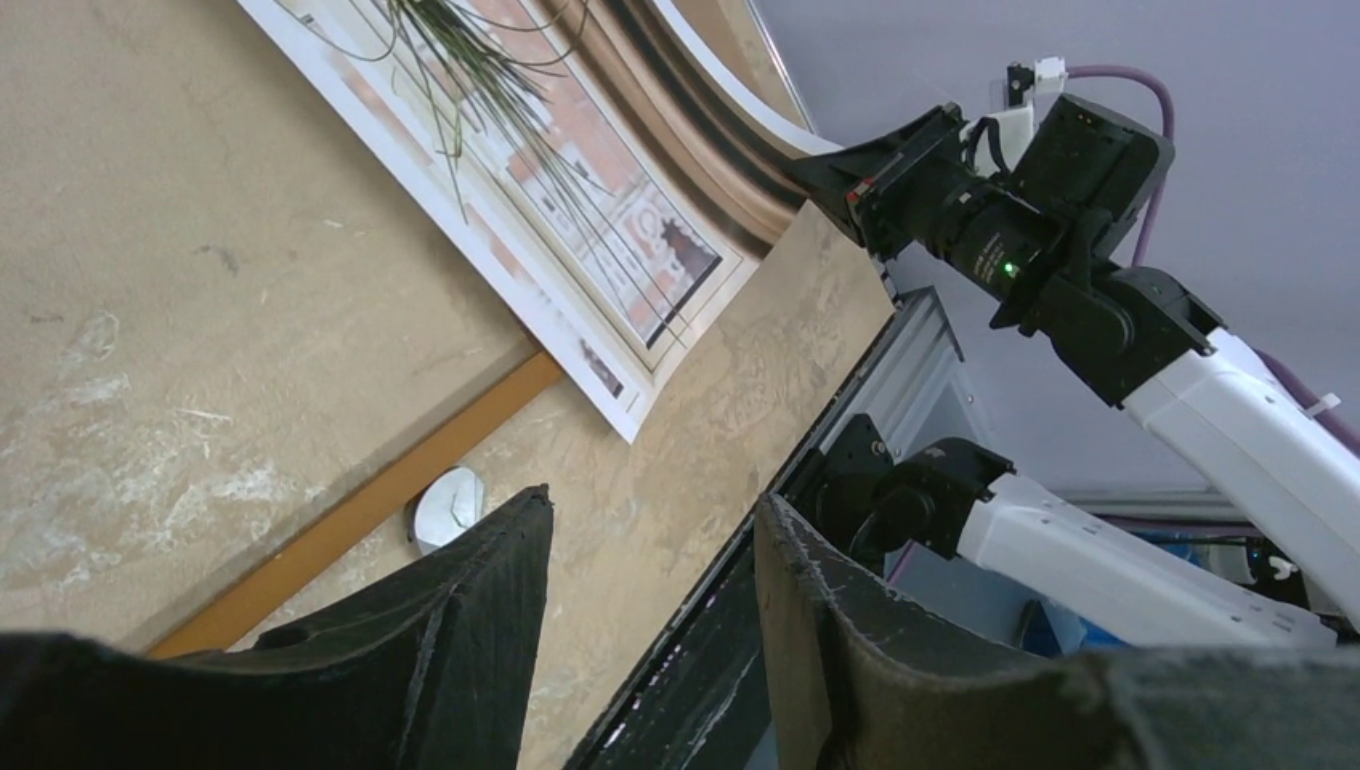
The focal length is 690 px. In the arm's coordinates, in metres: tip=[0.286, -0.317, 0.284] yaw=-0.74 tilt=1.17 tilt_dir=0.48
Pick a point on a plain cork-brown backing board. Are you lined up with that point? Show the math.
Plain cork-brown backing board: at (223, 621)
Where the gripper would land if it went straight down: (340, 517)
Gap right in the picture ≈ -0.044 m
Gap up in the picture ≈ -0.047 m
Picture right, in the arm's axes = (cos(yaw), sin(yaw)) = (cos(-0.74), sin(-0.74)) = (0.738, -0.674)
Picture up, in the arm's axes = (-sin(yaw), cos(yaw)) = (0.674, 0.738)
Move = gap right × picture right + gap up × picture up = -0.044 × (0.738, -0.674) + (-0.047) × (0.674, 0.738) = (-0.064, -0.005) m
Goal = tip + move = (0.286, -0.317) + (-0.064, -0.005) = (0.222, -0.322) m
Distance to move = √((-0.064)² + (-0.005)²) = 0.064 m
Lined up (within 0.02 m)? 0.064 ≥ 0.02, so no
